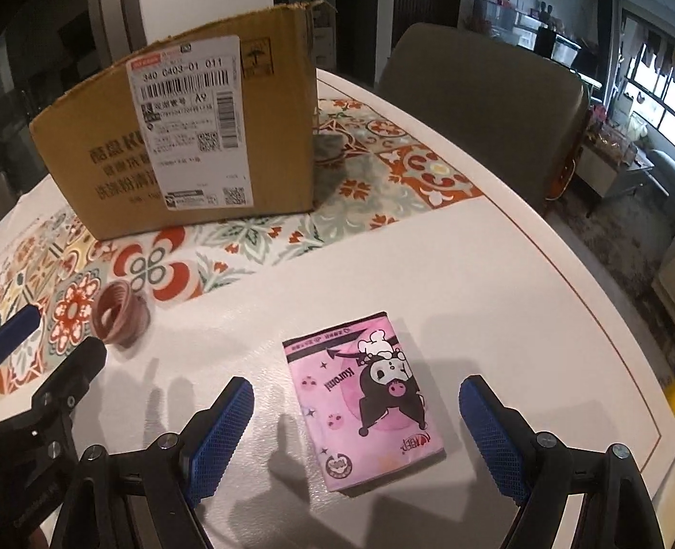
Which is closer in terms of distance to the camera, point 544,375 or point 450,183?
point 544,375

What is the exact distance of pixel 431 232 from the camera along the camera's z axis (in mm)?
206

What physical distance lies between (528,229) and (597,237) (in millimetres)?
1658

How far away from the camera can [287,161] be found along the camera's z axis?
0.592 feet

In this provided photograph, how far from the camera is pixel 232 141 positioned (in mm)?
164

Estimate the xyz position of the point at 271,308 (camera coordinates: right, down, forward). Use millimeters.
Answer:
(-39, 20, 173)

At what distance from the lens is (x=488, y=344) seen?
15.2cm

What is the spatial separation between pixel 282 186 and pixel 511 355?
0.601 ft

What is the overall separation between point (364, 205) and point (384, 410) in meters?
0.158

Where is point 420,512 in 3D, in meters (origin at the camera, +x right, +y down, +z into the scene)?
(0.037, 0.110, 0.101)

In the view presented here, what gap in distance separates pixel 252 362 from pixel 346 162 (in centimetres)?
19.8

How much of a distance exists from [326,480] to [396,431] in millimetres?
35

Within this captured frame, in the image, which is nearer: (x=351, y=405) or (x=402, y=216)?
(x=351, y=405)

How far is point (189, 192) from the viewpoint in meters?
0.192

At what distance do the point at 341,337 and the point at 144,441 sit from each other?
0.432 ft

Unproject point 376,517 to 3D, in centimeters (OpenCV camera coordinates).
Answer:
(1.6, 11.1, 10.1)

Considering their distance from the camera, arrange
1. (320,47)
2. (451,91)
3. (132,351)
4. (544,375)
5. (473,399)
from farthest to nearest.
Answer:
(320,47), (451,91), (132,351), (544,375), (473,399)

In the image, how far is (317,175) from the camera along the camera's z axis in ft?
0.830

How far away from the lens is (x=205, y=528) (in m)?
0.096

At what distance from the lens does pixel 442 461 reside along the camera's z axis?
0.116 metres

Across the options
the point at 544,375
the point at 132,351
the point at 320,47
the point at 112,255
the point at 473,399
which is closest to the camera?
the point at 473,399

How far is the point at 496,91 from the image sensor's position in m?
0.285

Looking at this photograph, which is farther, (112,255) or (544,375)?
(112,255)
